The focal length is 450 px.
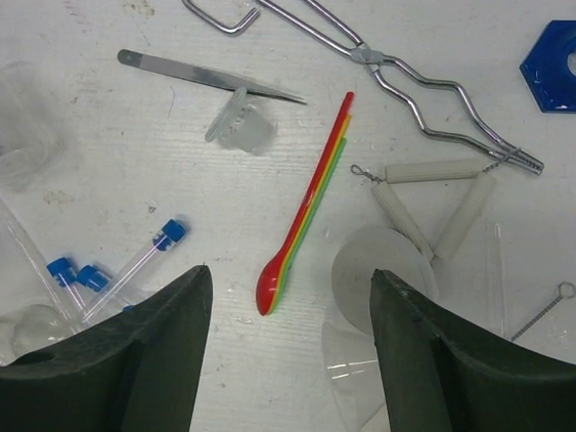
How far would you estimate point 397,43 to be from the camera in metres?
0.262

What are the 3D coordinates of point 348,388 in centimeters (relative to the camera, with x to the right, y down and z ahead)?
(3.8, 10.8, 27.5)

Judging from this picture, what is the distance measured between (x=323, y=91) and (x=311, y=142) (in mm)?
32

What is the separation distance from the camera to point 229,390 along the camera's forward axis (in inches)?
11.28

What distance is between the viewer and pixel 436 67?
0.261 m

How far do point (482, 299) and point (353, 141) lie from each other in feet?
0.403

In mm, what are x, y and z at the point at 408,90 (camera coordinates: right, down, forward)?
(72, -74, 263)

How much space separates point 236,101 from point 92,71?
0.104m

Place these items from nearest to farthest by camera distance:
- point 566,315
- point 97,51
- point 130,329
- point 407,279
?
1. point 130,329
2. point 407,279
3. point 566,315
4. point 97,51

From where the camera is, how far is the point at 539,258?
0.849 ft

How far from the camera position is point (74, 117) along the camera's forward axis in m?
0.289

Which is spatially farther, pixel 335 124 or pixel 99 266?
pixel 99 266

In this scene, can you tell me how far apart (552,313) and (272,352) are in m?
0.172

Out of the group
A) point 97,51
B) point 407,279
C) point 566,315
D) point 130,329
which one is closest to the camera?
point 130,329

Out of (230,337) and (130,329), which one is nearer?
(130,329)

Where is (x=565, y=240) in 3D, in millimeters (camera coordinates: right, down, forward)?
(164, 14, 257)

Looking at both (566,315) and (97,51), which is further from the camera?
(97,51)

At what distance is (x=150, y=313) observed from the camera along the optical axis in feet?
0.328

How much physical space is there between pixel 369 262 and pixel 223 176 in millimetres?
107

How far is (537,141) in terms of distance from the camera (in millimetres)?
256

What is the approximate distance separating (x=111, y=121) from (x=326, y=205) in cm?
14.8

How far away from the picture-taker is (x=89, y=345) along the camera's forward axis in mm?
82

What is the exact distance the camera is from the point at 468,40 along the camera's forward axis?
10.14 inches
